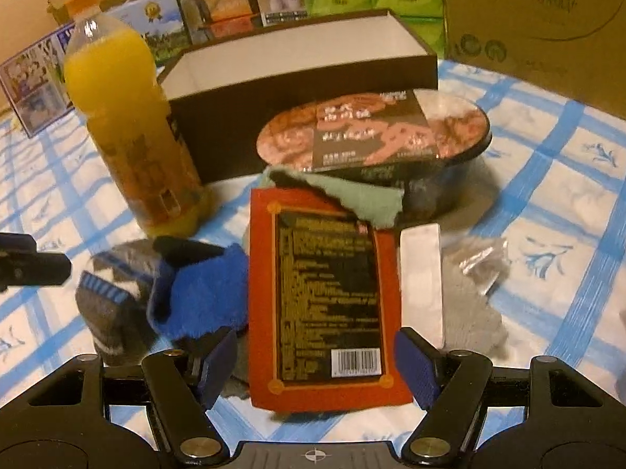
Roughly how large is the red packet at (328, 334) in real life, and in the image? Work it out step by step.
True size ~ 15.1 cm
Endpoints: (323, 199), (331, 410)
Size in pixels = sqrt((331 - 323)**2 + (410 - 199)**2) = 211 px
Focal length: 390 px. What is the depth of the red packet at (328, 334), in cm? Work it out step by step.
Distance = focal length * true size / size in pixels = 390 * 15.1 / 211 = 27.9 cm
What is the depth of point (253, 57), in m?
0.58
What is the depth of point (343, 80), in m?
0.38
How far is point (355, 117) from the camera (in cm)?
34.8
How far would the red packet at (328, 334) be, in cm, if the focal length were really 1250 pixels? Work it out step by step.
Distance = focal length * true size / size in pixels = 1250 * 15.1 / 211 = 89.5 cm
